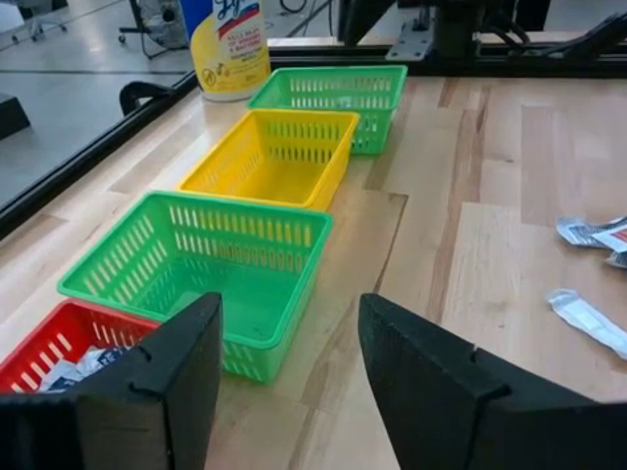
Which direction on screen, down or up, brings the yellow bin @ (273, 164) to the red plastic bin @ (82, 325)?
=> Down.
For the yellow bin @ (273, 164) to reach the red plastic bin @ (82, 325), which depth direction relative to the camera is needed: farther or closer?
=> Closer.
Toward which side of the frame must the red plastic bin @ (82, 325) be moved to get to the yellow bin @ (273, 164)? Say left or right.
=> Right.
